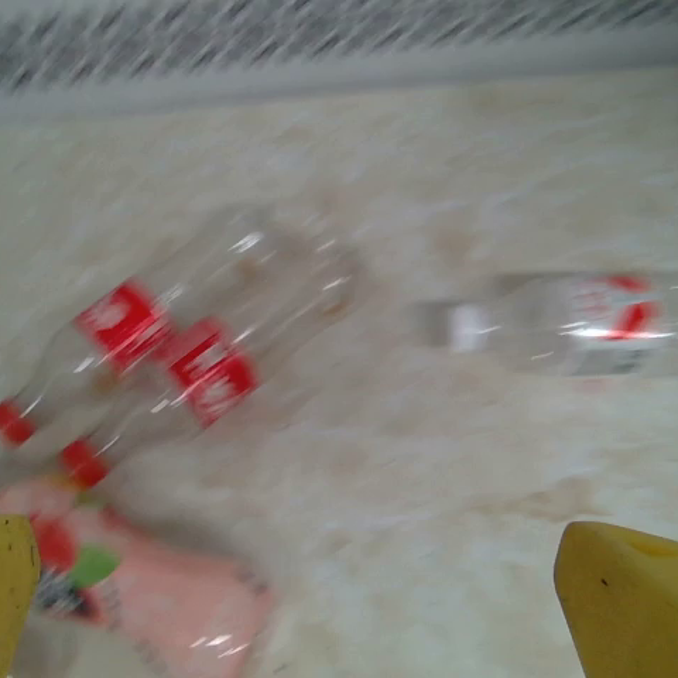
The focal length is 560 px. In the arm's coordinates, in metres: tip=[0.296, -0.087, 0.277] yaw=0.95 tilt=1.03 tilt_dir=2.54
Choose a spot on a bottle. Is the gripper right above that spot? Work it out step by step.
Bottle: at (552, 324)
Going straight down, the gripper lands at: (306, 656)
Gap right in the picture ≈ 0.160 m
Gap up in the picture ≈ 0.185 m
Picture right, in the arm's axes = (cos(yaw), sin(yaw)) = (cos(0.95), sin(0.95)) = (0.582, 0.813)
Picture up, in the arm's axes = (-sin(yaw), cos(yaw)) = (-0.813, 0.582)
Move = gap right * picture right + gap up * picture up = 0.160 * (0.582, 0.813) + 0.185 * (-0.813, 0.582) = (-0.057, 0.238) m
Target = tip + move = (0.296, -0.087) + (-0.057, 0.238) = (0.239, 0.151) m
Length of the move = sqrt((-0.057)^2 + 0.238^2) = 0.245 m
Lined up (within 0.02 m)? 0.245 >= 0.02, so no
